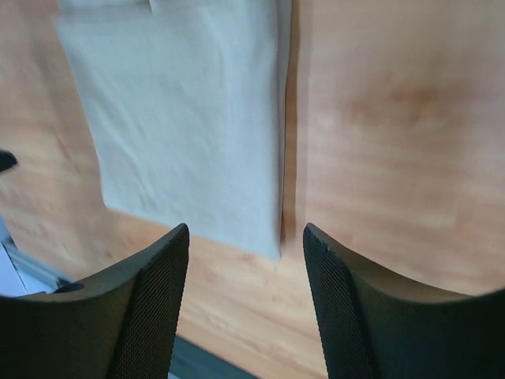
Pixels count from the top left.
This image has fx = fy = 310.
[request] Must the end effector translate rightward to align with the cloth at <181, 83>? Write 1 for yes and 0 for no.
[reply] 0
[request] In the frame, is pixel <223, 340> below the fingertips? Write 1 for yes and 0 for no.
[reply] 1
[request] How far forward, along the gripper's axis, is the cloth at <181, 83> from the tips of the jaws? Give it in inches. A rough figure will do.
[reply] 6 in
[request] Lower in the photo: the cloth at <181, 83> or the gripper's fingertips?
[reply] the gripper's fingertips
